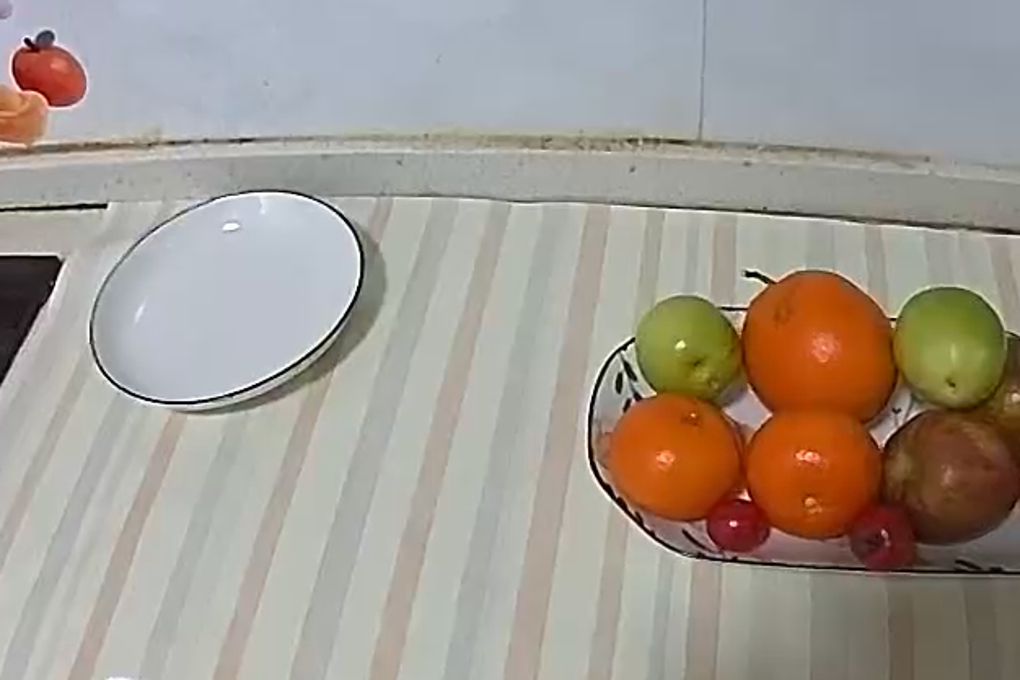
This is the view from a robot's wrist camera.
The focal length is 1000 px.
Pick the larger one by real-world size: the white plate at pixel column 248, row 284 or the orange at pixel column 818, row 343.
white plate
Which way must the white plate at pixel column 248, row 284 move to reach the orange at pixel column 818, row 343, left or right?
right
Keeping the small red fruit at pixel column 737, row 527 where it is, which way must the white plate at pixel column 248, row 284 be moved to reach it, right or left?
right
